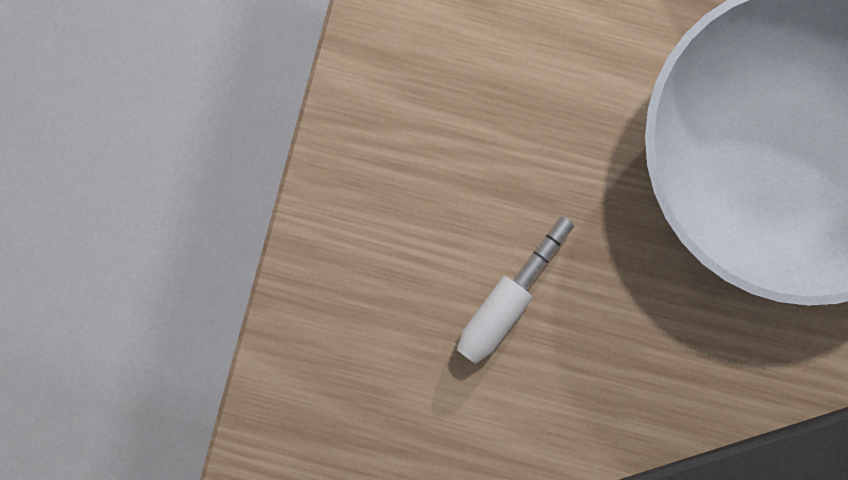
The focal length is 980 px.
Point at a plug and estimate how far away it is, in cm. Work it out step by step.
Location: (509, 298)
Endpoints: (466, 356), (569, 219)
Apparent span = sqrt((569 - 466)^2 + (356 - 219)^2) = 171 px
Actual span: about 6.1 cm
Distance = focal length * actual span / apparent span = 980 * 6.1 / 171 = 35.0 cm
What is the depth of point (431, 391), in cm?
35.5
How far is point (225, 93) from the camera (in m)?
1.156
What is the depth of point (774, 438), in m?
0.344
